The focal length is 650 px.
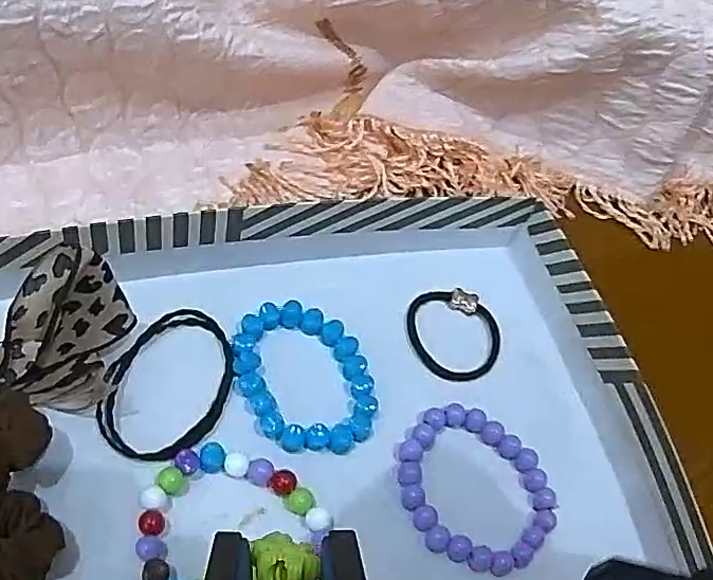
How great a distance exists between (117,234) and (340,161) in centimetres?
13.3

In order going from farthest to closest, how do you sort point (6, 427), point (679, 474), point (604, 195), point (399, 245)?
point (604, 195), point (399, 245), point (679, 474), point (6, 427)

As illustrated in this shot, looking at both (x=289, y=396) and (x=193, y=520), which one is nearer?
(x=193, y=520)

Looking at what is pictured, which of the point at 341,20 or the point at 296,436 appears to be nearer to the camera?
the point at 296,436

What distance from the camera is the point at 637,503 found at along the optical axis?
254mm

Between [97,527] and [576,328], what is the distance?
0.22m

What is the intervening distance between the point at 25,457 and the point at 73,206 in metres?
0.13

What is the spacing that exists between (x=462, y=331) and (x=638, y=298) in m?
0.12

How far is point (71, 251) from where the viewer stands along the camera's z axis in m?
0.21

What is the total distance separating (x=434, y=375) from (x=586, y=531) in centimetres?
9.4

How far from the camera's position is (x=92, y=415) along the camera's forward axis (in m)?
0.23

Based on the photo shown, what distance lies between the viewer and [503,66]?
342mm

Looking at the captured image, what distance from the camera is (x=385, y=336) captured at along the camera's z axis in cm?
28.0

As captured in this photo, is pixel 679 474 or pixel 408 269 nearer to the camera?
pixel 679 474

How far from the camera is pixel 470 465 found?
0.829ft

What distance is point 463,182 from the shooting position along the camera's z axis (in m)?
0.36

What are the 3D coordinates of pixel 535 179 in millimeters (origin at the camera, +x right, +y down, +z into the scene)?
(106, -67, 372)

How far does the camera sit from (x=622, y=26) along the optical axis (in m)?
0.31

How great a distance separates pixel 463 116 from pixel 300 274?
0.497ft

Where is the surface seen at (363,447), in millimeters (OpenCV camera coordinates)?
(3, 60, 246)

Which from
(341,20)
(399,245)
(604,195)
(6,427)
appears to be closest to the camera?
(6,427)

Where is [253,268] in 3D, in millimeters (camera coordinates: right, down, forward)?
(-45, -10, 284)

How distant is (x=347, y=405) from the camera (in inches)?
10.04
